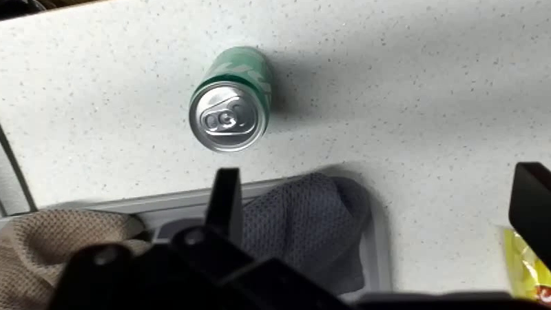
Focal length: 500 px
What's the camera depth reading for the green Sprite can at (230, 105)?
0.345 m

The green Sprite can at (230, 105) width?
0.055 m

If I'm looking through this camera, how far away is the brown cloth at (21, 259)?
0.426 m

